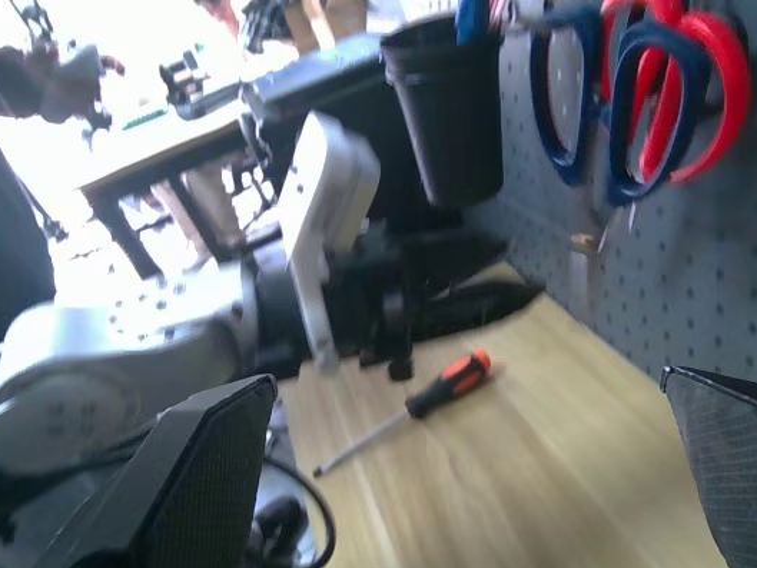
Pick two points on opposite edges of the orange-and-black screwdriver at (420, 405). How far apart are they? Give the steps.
Actual size ≈ 17.8 cm
Endpoints: (314, 476), (489, 359)
Size in pixels = sqrt((489 - 314)^2 + (476 - 359)^2) = 211 px
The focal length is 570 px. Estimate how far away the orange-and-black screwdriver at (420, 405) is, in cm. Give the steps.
Distance from the camera = focal length * actual size / size in pixels = 570 * 17.8 / 211 = 48.1 cm
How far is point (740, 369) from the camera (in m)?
0.328
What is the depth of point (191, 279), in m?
0.261
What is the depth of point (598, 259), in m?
0.435
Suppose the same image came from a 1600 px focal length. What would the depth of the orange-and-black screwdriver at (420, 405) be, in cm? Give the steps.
Distance from the camera = focal length * actual size / size in pixels = 1600 * 17.8 / 211 = 135.0 cm
